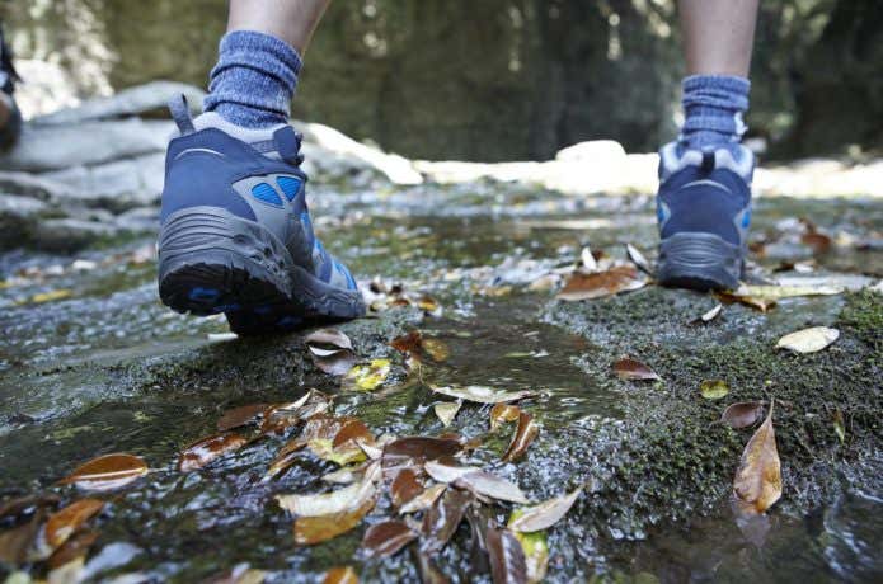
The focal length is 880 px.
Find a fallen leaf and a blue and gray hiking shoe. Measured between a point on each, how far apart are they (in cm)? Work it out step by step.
Fallen leaf: pixel (759, 471), depth ≈ 54.5 cm
Blue and gray hiking shoe: pixel (245, 231), depth ≈ 64.1 cm
Gap across the image ≈ 37.1 cm
Depth gap = 64.1 − 54.5 = 9.6 cm
Distance = √(gap across the image² + depth gap²) = √(37.1² + 9.6²) = 38.3 cm
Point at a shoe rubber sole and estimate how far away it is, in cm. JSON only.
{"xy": [243, 276], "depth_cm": 62.9}
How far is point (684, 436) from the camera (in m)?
0.556
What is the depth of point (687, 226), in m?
0.818
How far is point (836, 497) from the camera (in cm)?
54.3
